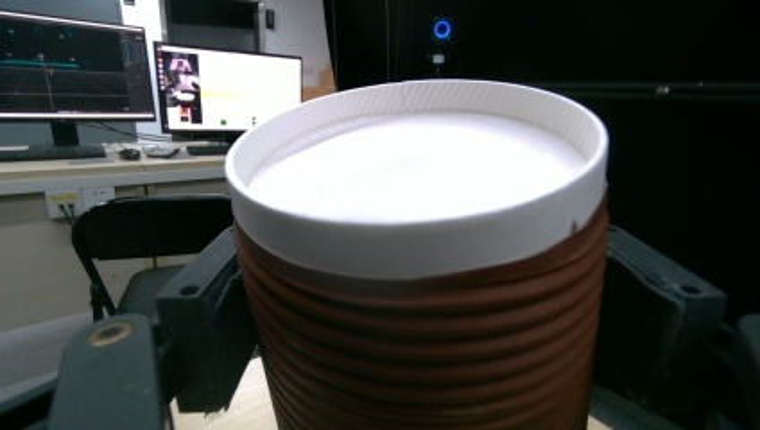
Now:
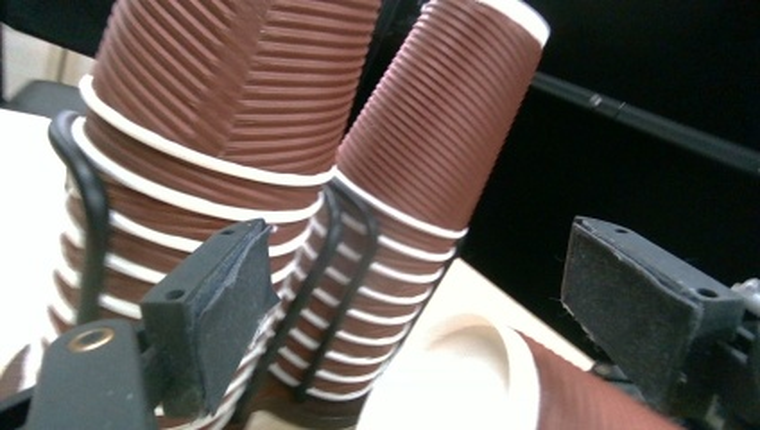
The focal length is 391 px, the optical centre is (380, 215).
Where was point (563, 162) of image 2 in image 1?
[653, 170]
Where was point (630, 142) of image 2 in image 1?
[733, 123]
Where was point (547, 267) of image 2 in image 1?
hidden
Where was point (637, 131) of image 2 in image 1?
[738, 107]
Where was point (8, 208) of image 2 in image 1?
out of view
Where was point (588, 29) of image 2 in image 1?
[622, 16]
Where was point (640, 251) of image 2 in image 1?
on the gripper
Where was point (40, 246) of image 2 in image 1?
out of view
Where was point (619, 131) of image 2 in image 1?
[712, 115]
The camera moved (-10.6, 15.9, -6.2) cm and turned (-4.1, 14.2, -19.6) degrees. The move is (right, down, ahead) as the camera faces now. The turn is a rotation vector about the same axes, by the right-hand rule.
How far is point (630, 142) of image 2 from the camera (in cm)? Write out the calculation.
In image 1: (733, 123)
Lens distortion: small
Corrected for the turn = (733, 123) rotated by (4.1, -14.2, 19.6) degrees = (602, 202)
Parallax in y = 202 − 142 = 60 px
Pixels from centre = 202 − 215 = -13 px
Depth = (focal length × move down − pixels from centre × move ahead) / parallax = (391 × 15.9 − (-13) × (-6.2)) / 60 = (6216.9 − 80.6) / 60 = 6136.3 / 60 = 102.3 cm
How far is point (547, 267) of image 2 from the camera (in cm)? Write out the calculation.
In image 1: hidden, so can't triangulate
Estimated depth ≈ 111.1 cm
